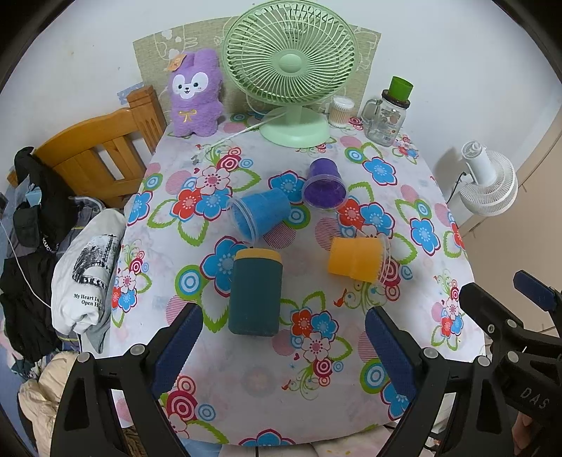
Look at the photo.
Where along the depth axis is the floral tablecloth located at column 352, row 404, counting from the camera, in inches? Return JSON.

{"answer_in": 9.5}

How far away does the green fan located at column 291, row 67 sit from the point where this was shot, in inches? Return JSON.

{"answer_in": 9.7}

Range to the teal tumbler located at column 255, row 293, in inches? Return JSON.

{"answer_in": 10.2}

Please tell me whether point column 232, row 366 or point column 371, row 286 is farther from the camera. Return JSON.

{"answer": "point column 371, row 286"}

